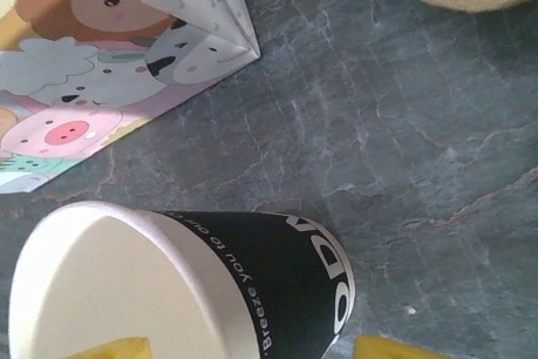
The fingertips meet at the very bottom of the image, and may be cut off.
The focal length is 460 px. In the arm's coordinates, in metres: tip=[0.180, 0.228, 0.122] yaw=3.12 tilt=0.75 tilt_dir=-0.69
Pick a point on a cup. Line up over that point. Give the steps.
Cup: at (210, 306)
Spot straight below the gripper: (412, 269)
Error right in the image ~ -0.014 m
Error up in the image ~ 0.008 m (measured parallel to the ground, though from here the point appears below the landing spot)
Image right, in the arm's axes = (cos(yaw), sin(yaw)) = (cos(3.12), sin(3.12)) = (-1.000, 0.022)
Image up, in the arm's axes = (-sin(yaw), cos(yaw)) = (-0.022, -1.000)
Move = error right * image right + error up * image up = -0.014 * (-1.000, 0.022) + 0.008 * (-0.022, -1.000) = (0.014, -0.008) m
Target = tip + move = (0.180, 0.228) + (0.014, -0.008) = (0.194, 0.220) m
Distance to move = sqrt(0.014**2 + (-0.008)**2) = 0.016 m
Lined up before the move (within 0.02 m)? 0.016 < 0.02, so yes
